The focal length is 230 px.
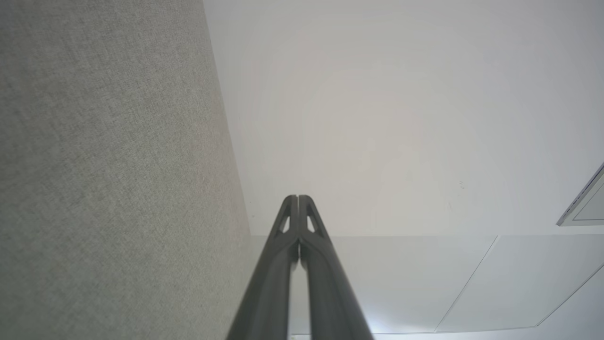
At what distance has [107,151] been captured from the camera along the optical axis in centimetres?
15.0

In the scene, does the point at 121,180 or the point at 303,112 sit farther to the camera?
the point at 303,112

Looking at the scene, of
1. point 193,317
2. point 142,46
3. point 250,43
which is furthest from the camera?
point 250,43

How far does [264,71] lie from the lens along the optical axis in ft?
1.793

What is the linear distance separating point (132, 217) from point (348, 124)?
517 millimetres

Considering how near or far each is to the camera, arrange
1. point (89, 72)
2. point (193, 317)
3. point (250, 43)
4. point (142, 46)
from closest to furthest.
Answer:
point (89, 72) < point (142, 46) < point (193, 317) < point (250, 43)

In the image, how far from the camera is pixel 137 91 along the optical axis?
0.577ft

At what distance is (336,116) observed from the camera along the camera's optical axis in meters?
0.593

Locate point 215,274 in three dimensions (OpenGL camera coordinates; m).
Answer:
(-0.119, -0.154, -0.317)

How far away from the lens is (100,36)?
0.142m

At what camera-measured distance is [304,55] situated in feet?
1.724

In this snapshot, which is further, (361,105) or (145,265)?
(361,105)

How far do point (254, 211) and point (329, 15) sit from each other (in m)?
0.608

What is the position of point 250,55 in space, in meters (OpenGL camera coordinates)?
(-0.117, 0.246, -0.529)

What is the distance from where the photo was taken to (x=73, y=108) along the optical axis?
0.416ft

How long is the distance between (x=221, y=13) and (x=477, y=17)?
0.533 meters

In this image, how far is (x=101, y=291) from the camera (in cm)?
14.6

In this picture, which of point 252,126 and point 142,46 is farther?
point 252,126

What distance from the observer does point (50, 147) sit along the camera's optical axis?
11.5cm

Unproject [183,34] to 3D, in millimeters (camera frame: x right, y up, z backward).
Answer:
(-127, 139, -246)

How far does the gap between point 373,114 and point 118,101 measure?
531 mm

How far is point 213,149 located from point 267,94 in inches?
11.90

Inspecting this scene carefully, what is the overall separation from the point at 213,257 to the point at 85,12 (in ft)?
0.933
